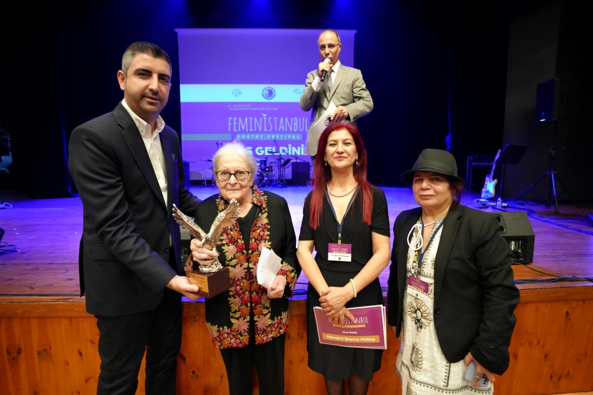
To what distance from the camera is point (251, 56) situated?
309 inches

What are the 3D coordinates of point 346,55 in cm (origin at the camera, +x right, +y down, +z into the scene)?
(120, -340, 776)

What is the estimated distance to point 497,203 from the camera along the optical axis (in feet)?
16.8

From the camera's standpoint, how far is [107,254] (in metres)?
1.24

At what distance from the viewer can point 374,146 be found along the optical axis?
335 inches

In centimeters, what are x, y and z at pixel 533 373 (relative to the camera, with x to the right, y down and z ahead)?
(153, 114, 210)

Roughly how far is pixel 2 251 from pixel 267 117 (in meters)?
6.04

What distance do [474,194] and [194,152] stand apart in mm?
6736

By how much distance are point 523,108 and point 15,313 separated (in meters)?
8.09

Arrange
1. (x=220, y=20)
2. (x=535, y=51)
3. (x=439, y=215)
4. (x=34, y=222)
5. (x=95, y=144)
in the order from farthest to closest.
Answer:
(x=220, y=20), (x=535, y=51), (x=34, y=222), (x=439, y=215), (x=95, y=144)

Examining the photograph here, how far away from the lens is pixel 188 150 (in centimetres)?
834

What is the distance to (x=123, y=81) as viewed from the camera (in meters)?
1.24

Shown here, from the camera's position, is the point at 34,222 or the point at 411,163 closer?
the point at 34,222

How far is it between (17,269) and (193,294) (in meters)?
2.11

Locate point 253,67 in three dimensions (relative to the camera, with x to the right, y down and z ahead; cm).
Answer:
(-104, -316, 789)

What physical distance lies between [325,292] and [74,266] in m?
2.15

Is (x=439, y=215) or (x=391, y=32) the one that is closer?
(x=439, y=215)

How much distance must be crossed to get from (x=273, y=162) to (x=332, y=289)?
23.6 ft

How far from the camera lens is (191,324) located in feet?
6.15

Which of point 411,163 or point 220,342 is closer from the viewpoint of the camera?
point 220,342

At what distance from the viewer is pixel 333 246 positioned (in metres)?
1.46

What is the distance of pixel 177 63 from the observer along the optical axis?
7.80m

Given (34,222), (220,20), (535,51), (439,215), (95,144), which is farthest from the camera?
(220,20)
